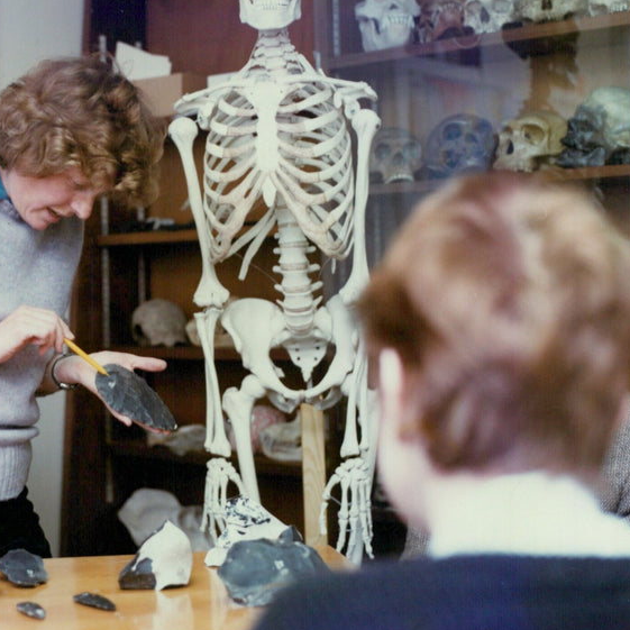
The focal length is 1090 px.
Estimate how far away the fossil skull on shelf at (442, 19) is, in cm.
205.1
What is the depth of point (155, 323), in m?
1.72
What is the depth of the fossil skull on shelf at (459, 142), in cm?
207.4
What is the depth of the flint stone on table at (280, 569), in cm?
116.2
